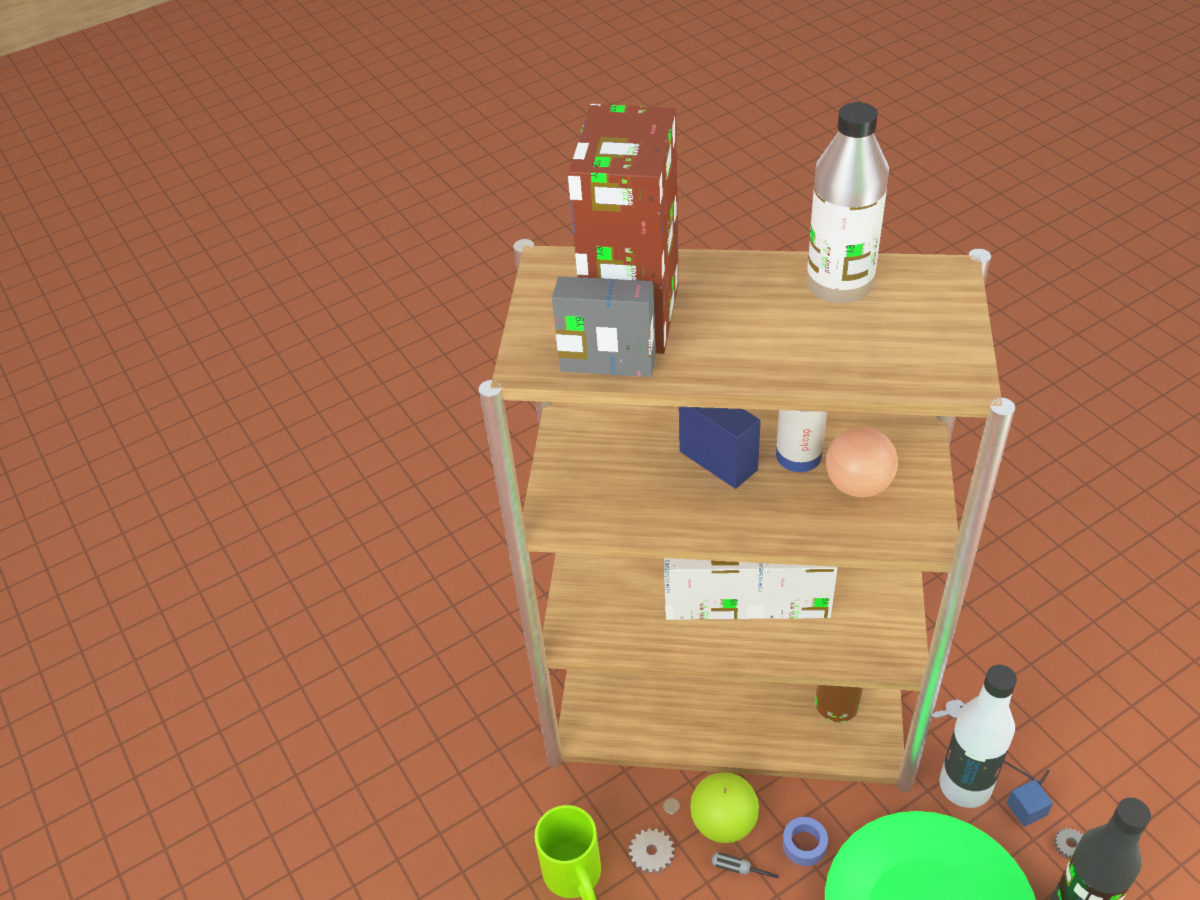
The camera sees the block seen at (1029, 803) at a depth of 1.39 meters.
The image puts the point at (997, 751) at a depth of 1.33 meters.
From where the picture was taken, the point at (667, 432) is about 1.26 meters away.
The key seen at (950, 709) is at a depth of 1.51 meters.
